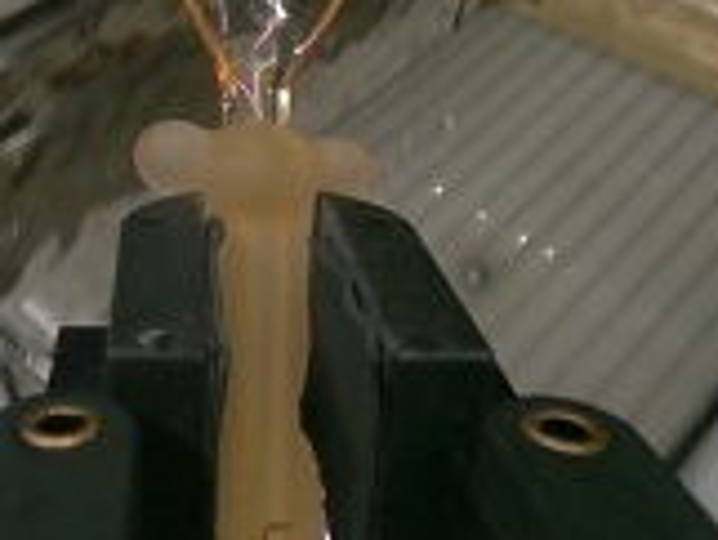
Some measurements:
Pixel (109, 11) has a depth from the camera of 0.261 meters.
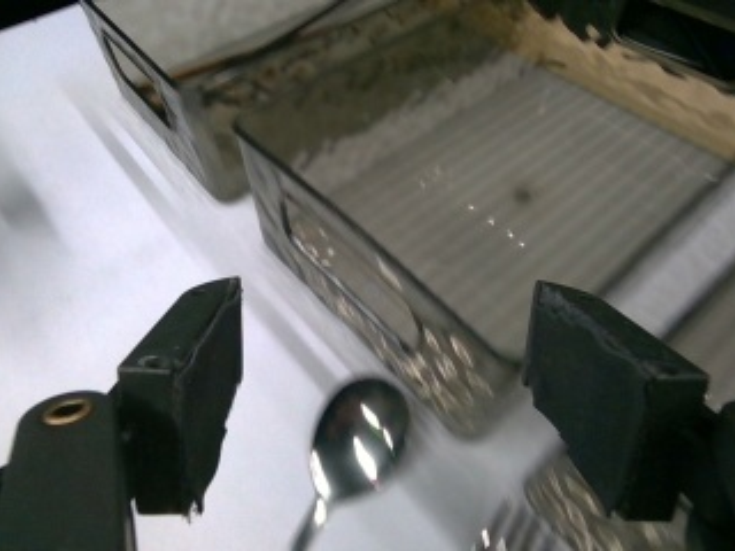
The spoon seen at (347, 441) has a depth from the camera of 0.190 meters.
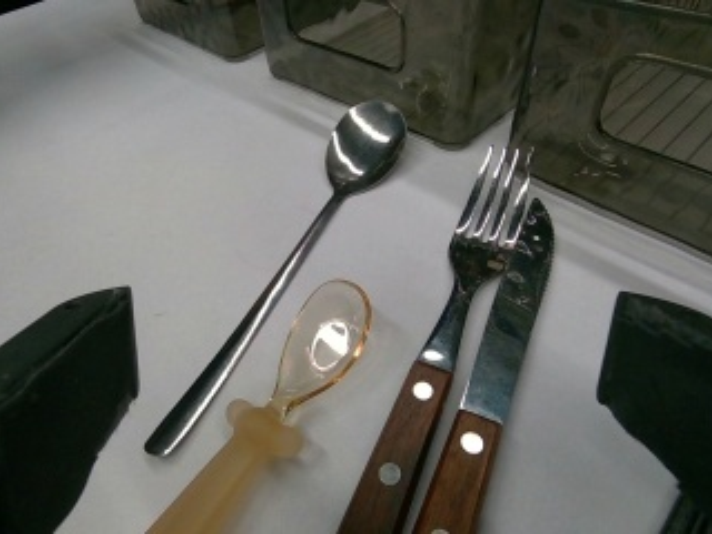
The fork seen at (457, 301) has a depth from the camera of 0.174 meters.
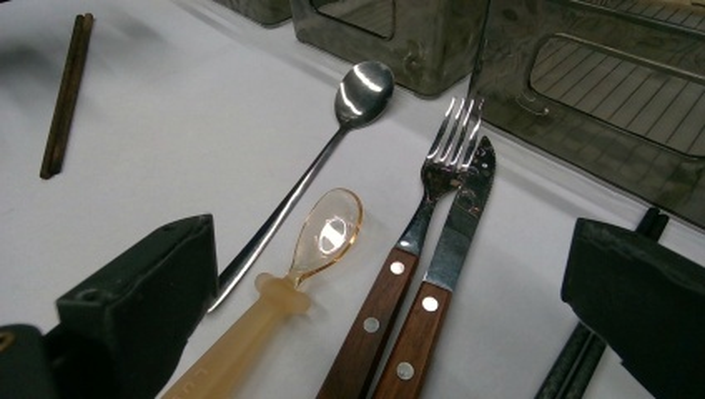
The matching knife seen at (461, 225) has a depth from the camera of 0.169 meters.
